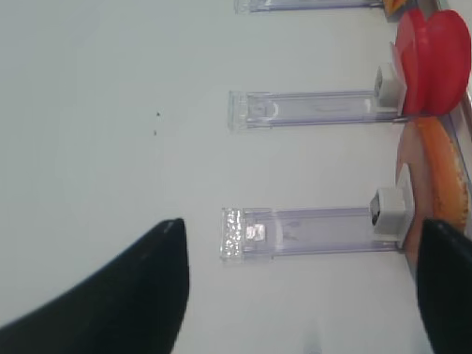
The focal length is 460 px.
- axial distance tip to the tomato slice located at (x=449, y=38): 9 inches
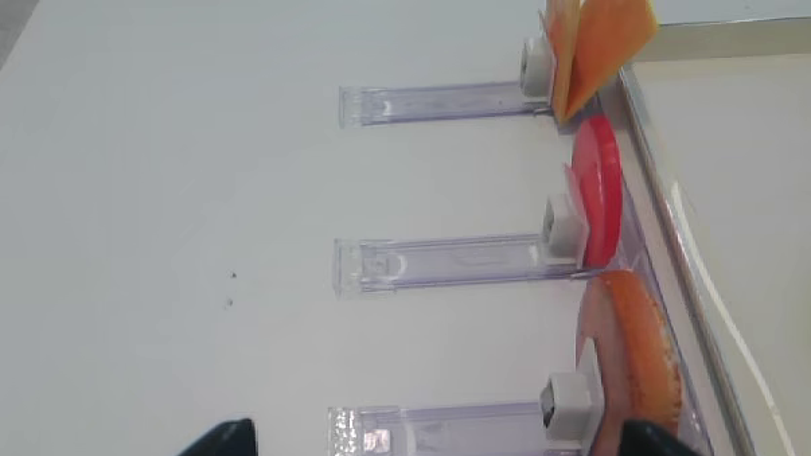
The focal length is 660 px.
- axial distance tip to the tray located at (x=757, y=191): 12 inches
